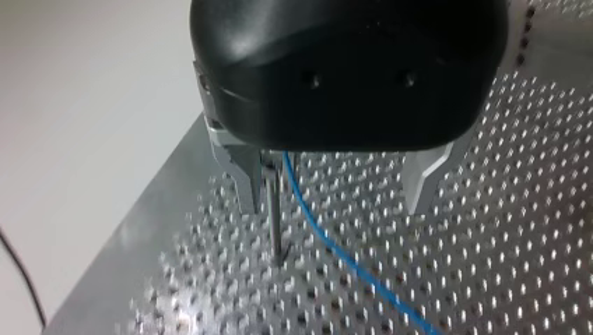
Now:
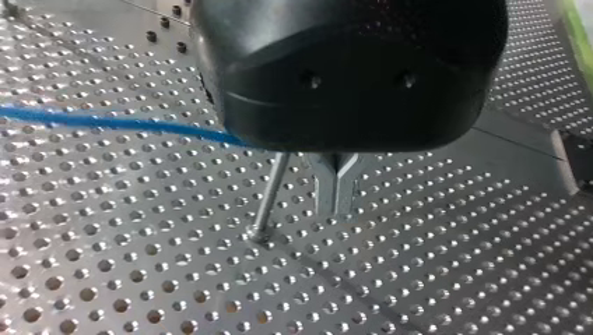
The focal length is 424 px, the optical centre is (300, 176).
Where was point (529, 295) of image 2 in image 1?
out of view
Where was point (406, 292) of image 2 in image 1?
out of view
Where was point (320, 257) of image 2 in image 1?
out of view
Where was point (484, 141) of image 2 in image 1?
out of view
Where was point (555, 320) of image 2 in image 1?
out of view
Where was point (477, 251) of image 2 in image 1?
out of view
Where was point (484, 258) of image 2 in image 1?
out of view
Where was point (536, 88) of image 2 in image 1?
out of view
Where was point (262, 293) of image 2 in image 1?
out of view
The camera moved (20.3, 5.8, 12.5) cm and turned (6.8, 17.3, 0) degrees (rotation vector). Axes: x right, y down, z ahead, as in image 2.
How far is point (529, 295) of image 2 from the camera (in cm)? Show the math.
Same point in image 1: out of view, so can't triangulate
Depth ≈ 32.7 cm
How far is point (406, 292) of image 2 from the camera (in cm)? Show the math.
Same point in image 1: out of view, so can't triangulate
Depth ≈ 30.1 cm
